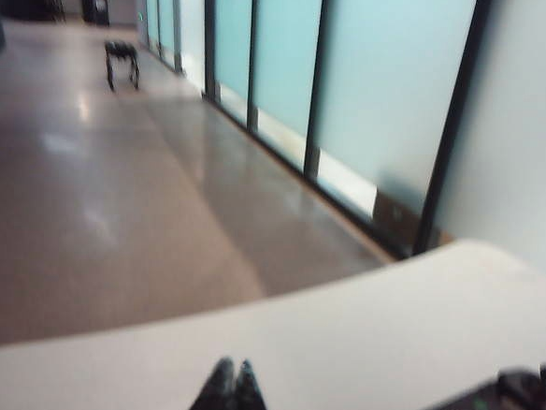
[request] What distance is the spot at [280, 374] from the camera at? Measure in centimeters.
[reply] 40.2 cm.
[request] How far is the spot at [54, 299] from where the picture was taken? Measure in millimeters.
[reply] 1497 mm.
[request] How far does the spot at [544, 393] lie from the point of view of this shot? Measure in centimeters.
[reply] 35.6 cm.
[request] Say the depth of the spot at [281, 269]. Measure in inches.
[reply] 69.8 in.
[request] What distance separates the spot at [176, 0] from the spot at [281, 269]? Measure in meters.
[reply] 4.003 m.
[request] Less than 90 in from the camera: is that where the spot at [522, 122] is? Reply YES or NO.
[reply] YES.
